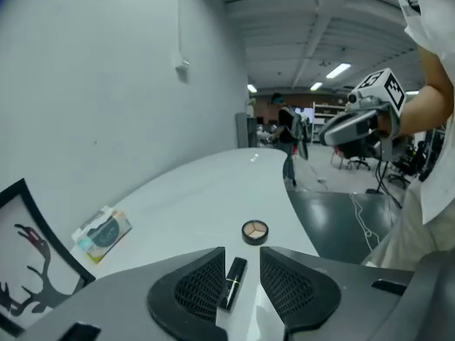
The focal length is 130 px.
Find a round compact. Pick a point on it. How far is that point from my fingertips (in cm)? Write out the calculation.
Where the fingertips would meet: at (249, 244), depth ≈ 11.0 cm
Round compact: at (256, 231), depth ≈ 22.6 cm
Forward = object depth − fingertip depth = 22.6 − 11.0 = 11.6 cm
Right of the fingertips ≈ 2.1 cm
Down from the fingertips ≈ 3.1 cm
Distance = √(forward² + right² + down²) = √(11.6² + 2.1² + 3.1²) = 12.2 cm
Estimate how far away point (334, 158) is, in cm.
335.9
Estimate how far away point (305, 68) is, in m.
3.044
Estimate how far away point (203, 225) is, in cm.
26.9
